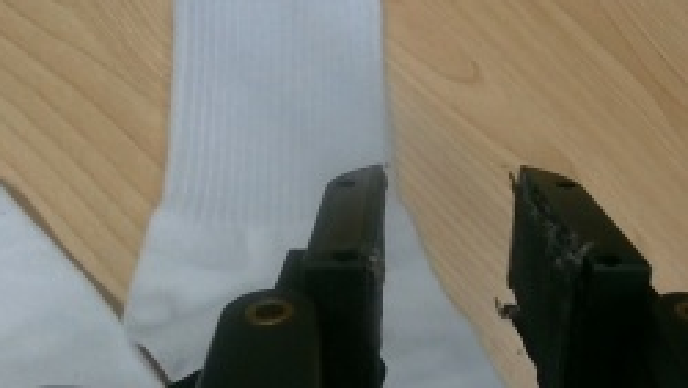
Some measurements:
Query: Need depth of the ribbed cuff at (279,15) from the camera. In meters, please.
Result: approximately 0.208 m
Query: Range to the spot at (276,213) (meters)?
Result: approximately 0.191 m
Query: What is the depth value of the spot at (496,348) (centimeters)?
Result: approximately 18.9 cm
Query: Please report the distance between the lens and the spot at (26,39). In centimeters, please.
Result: approximately 19.5 cm
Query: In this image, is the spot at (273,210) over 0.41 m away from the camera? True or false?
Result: false
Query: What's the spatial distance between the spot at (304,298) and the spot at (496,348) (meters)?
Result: approximately 0.131 m
